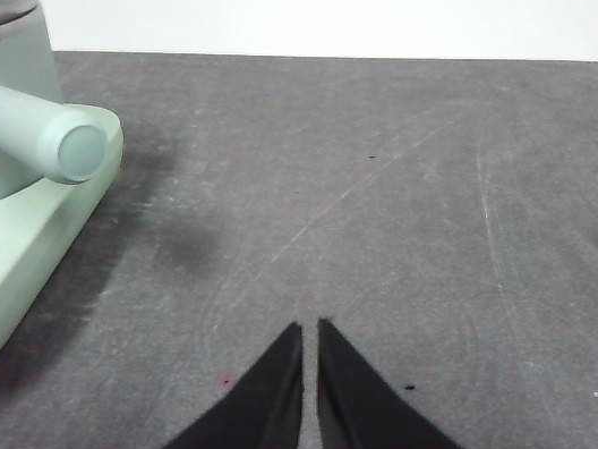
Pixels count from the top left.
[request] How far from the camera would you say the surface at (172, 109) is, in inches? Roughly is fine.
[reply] 21 in.
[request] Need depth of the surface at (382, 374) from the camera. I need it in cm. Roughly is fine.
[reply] 26 cm.
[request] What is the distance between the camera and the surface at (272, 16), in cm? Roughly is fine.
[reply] 67 cm.
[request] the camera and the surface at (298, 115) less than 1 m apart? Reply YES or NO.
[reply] YES.
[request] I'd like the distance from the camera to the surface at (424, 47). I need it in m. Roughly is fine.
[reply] 0.69 m.
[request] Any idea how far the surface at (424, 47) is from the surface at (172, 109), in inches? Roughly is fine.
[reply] 14 in.
